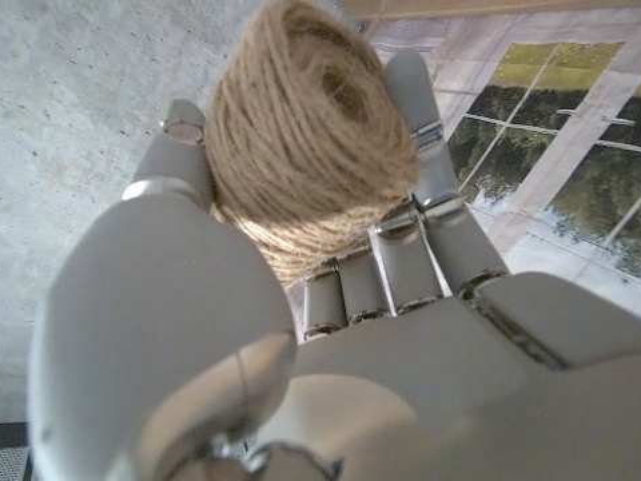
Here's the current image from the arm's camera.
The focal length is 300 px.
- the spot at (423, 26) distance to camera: 69.9 cm
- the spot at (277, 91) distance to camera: 7.8 cm
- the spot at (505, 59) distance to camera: 52.9 cm
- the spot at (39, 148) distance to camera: 66.0 cm
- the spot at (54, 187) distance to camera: 70.5 cm
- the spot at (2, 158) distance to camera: 63.3 cm
